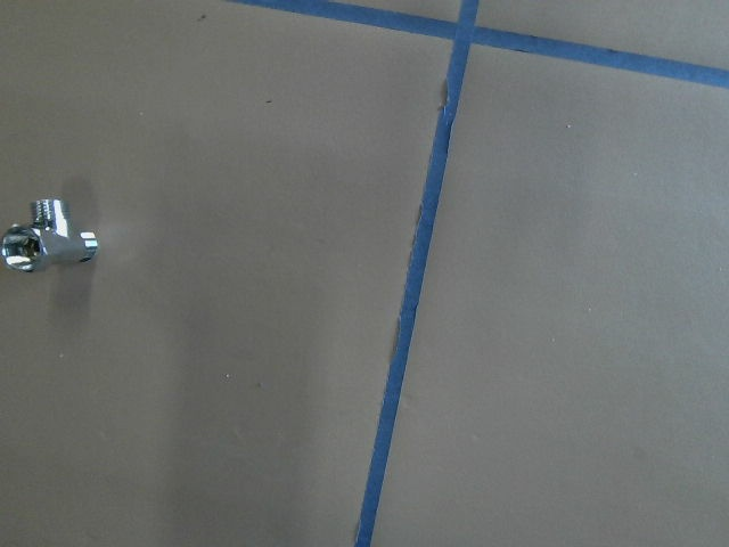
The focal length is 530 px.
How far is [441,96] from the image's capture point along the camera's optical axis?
31.8 centimetres

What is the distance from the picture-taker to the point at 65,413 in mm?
345

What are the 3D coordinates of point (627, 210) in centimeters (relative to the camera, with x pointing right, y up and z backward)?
(15.8, 3.7, -31.9)

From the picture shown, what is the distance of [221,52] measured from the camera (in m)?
0.322

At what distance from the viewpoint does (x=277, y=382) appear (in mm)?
337

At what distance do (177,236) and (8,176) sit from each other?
0.378 feet

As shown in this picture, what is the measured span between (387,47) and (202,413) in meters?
0.257

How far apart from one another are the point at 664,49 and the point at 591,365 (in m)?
0.194

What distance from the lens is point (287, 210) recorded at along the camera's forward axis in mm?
328

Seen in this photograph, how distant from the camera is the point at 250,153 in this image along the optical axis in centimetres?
32.6

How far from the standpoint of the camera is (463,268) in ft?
1.070

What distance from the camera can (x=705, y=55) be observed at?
0.309m

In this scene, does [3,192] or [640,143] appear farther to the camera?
[3,192]

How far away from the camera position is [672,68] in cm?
31.1

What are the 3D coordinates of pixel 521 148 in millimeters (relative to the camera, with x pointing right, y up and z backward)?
(94, 74, -319)

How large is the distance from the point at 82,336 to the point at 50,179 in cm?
10.2

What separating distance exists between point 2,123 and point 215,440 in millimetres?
243

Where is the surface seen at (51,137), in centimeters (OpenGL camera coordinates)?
(-19.8, 8.5, -33.1)

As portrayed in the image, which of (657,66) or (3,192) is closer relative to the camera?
(657,66)

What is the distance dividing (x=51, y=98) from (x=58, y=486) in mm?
252
